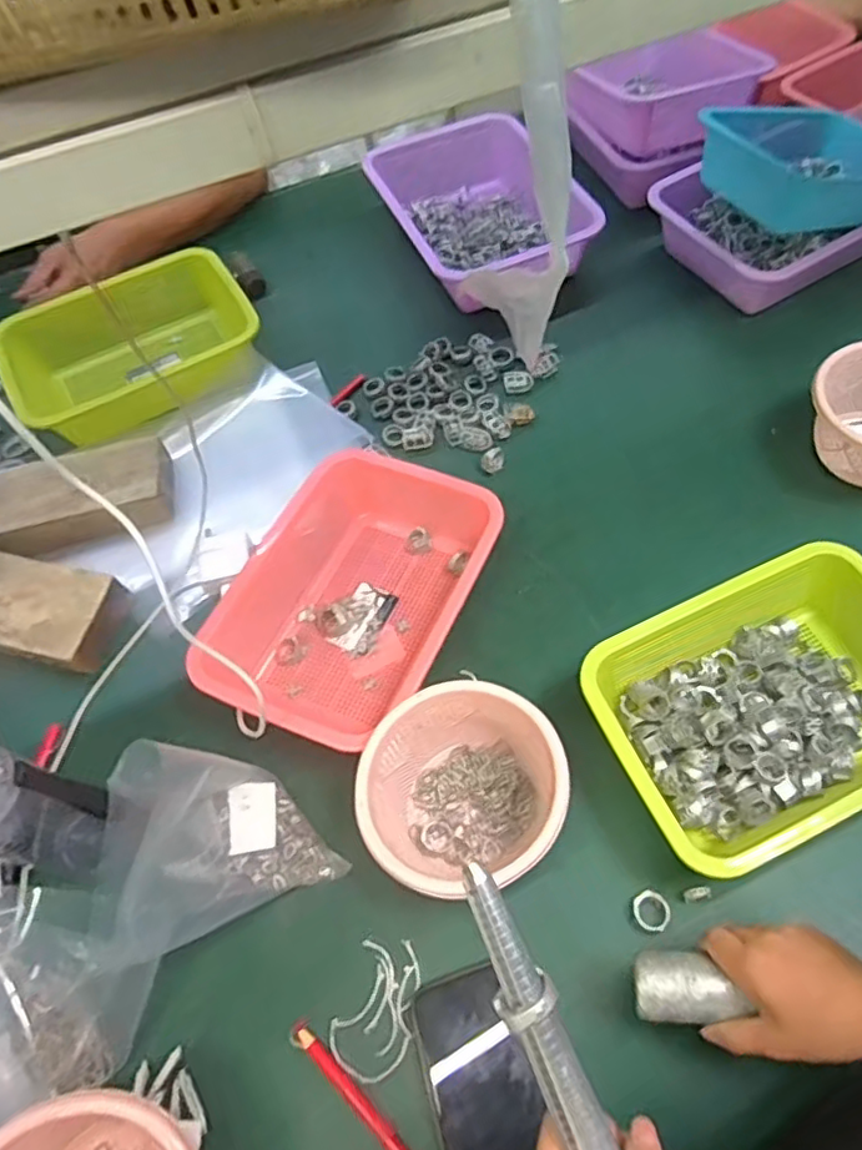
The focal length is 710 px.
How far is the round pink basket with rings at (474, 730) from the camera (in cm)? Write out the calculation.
Opposite edges: (463, 678), (462, 901)
True span ≈ 17.1 cm
Span in the image = √((463 - 462)² + (901 - 678)²) = 223 px
Distance from the camera = focal length · true span / span in the image = 710 · 17.1 / 223 = 54.4 cm
